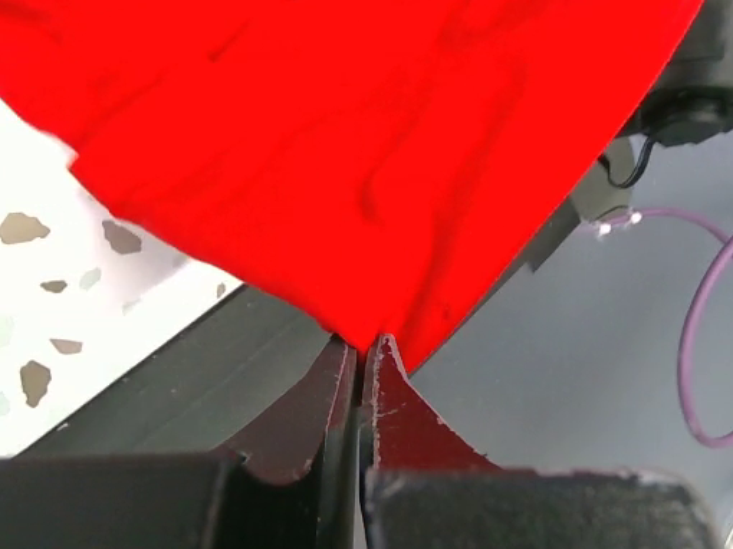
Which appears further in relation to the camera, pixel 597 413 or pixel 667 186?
pixel 667 186

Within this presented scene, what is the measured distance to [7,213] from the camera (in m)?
0.250

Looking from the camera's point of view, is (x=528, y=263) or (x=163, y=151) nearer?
(x=163, y=151)

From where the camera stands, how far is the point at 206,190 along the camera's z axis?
25.3cm

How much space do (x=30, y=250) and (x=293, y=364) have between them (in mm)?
139

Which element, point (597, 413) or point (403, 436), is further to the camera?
point (597, 413)

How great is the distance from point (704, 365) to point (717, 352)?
1.05 inches

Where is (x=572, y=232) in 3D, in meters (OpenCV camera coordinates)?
(0.161, -0.033, 0.427)

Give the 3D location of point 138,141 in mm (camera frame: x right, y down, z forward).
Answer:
(-104, -61, 257)

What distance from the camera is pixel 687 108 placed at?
0.306 meters

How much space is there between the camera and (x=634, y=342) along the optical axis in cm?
47.2

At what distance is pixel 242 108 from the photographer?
0.865ft

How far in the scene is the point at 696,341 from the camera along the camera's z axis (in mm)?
522

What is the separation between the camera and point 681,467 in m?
0.517

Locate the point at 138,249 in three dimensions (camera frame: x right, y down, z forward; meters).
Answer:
(-0.111, -0.013, 0.278)

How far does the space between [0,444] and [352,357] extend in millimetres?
212

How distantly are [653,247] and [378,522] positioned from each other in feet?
1.697

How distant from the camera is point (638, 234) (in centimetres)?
47.0

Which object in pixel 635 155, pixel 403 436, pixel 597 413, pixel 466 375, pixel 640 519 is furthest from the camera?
pixel 597 413

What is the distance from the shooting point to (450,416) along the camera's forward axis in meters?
0.374

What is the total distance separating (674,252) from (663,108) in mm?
223

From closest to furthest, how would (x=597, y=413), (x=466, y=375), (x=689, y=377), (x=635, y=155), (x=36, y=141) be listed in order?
(x=36, y=141) → (x=466, y=375) → (x=635, y=155) → (x=597, y=413) → (x=689, y=377)

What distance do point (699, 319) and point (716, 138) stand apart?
180mm
